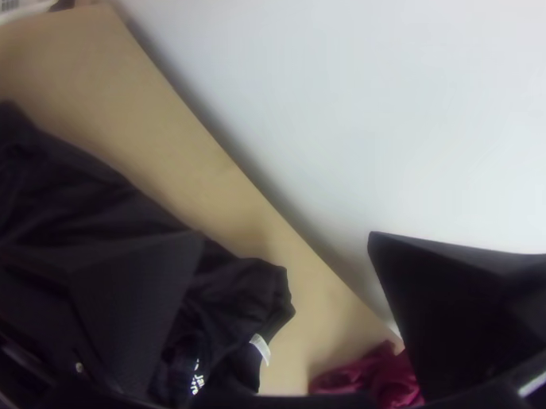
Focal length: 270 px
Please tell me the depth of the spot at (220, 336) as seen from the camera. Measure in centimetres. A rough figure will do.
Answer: 30 cm
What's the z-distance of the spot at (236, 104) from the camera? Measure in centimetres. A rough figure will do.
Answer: 56 cm
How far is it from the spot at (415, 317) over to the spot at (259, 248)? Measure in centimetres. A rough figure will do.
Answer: 35 cm
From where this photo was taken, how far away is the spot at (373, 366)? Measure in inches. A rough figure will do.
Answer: 14 in
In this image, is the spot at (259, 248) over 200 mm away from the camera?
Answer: Yes
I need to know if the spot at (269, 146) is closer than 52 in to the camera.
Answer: Yes
